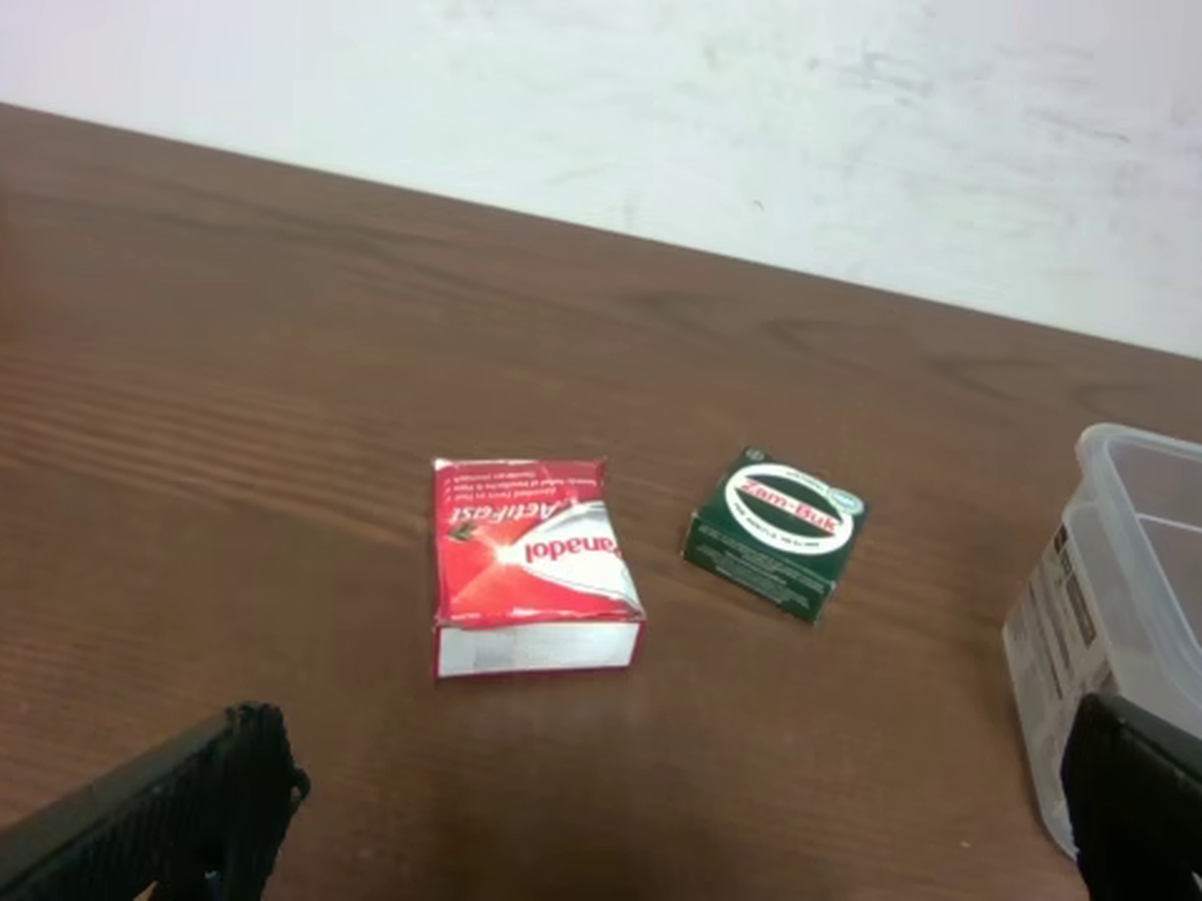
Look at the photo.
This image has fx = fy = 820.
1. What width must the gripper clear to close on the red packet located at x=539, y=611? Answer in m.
around 0.063m
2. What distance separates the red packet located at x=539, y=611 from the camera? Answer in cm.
around 26.7cm
